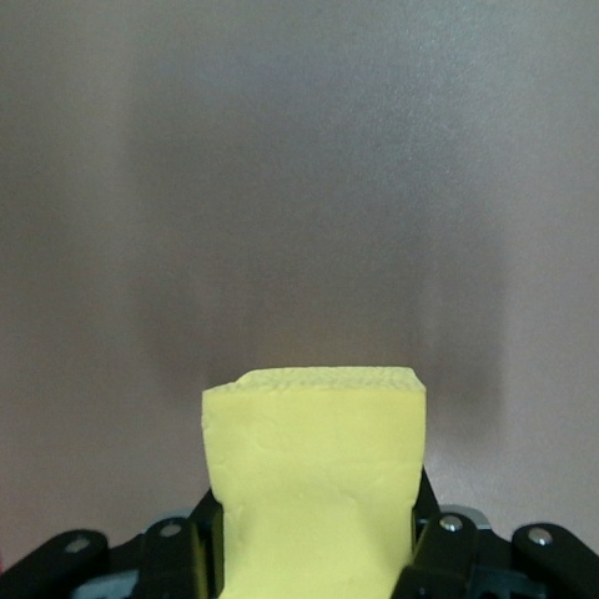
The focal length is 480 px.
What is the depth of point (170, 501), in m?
0.18
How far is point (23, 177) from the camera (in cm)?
19.3
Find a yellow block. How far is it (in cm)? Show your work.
Position in the image: (313, 449)
Edges: (211, 482), (418, 482)
Size in the image = 418 - 211 = 207 px
Real size ≈ 5.4 cm
Depth = focal length * real size / size in the image = 480 * 5.4 / 207 = 12.5 cm
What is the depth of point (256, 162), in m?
0.19
